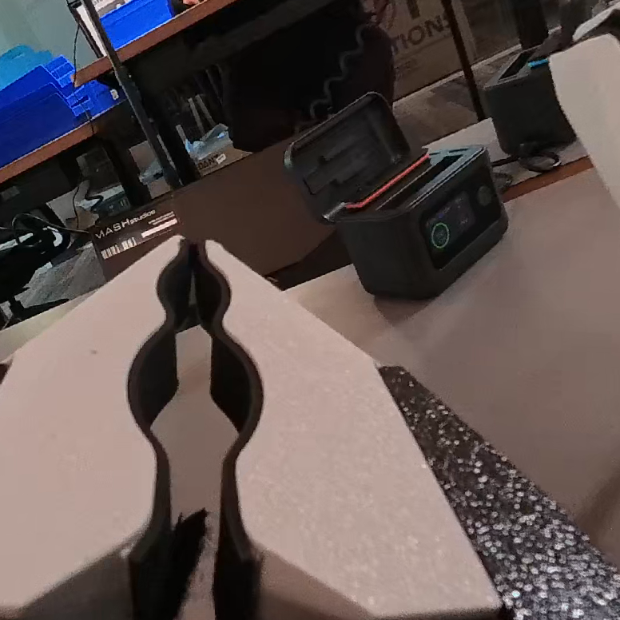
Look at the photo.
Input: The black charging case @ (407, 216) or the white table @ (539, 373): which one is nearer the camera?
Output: the white table
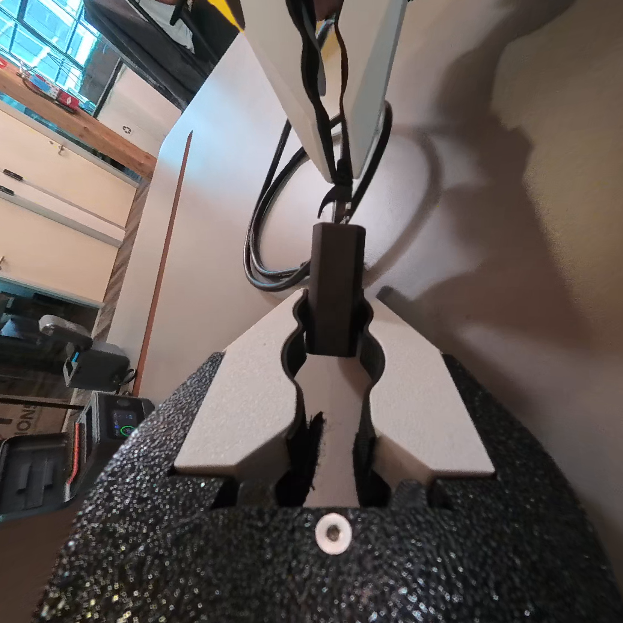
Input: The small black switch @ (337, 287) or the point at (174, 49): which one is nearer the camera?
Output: the small black switch @ (337, 287)
